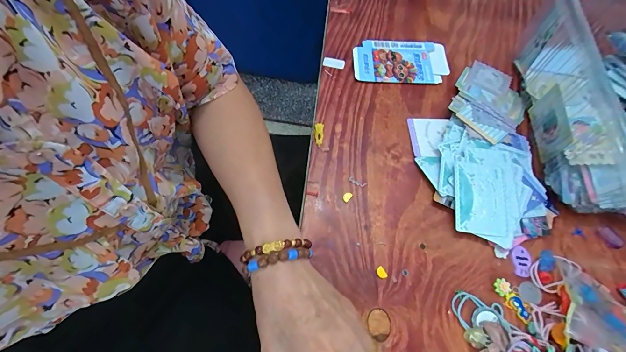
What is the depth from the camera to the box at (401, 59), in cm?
46.0
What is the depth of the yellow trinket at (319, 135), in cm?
39.7
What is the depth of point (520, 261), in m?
0.341
